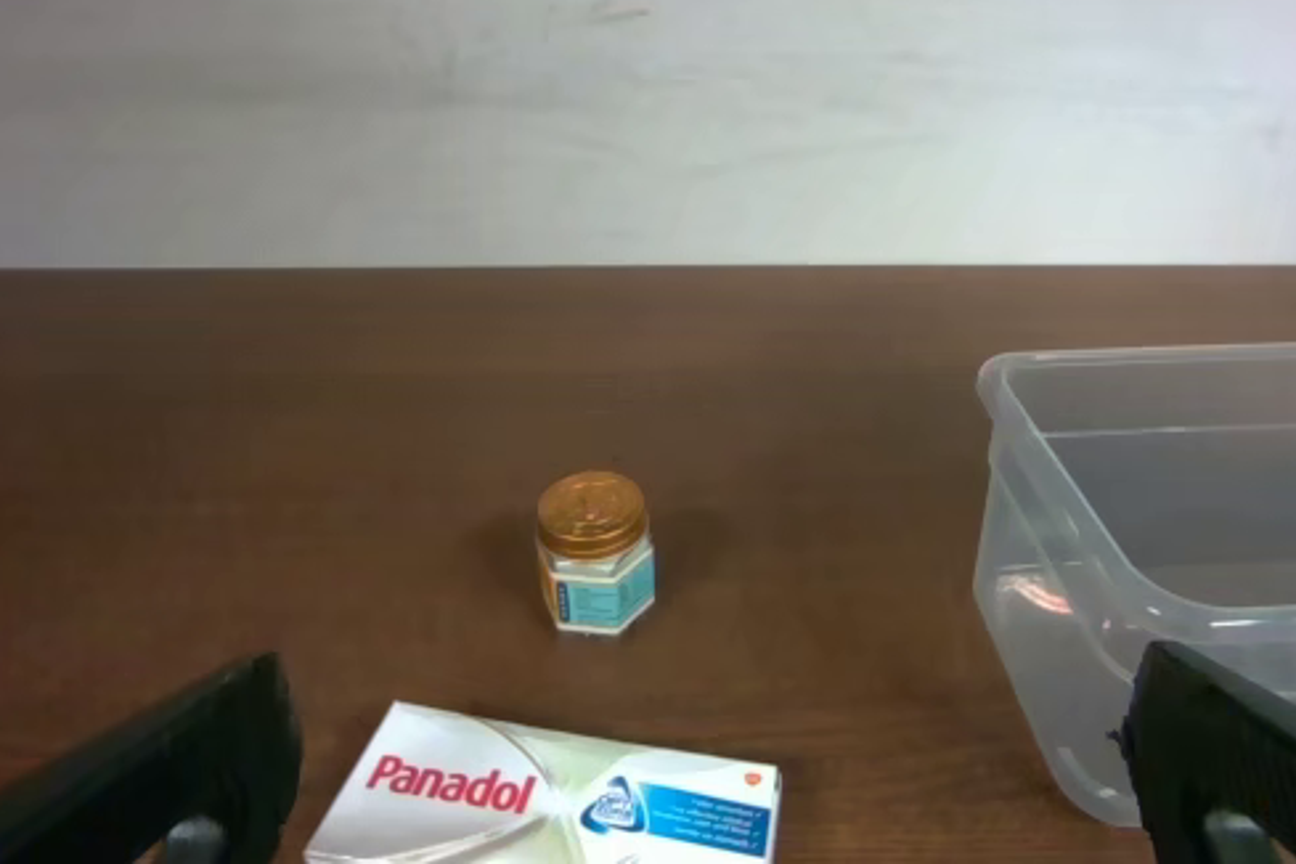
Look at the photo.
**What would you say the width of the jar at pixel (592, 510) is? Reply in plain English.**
The width across the jar at pixel (592, 510) works out to 4.1 cm.

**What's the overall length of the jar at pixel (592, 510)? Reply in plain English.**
The actual length of the jar at pixel (592, 510) is close to 6.0 cm.

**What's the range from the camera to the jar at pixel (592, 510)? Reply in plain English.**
From where the picture was taken, the jar at pixel (592, 510) is about 30.9 cm away.

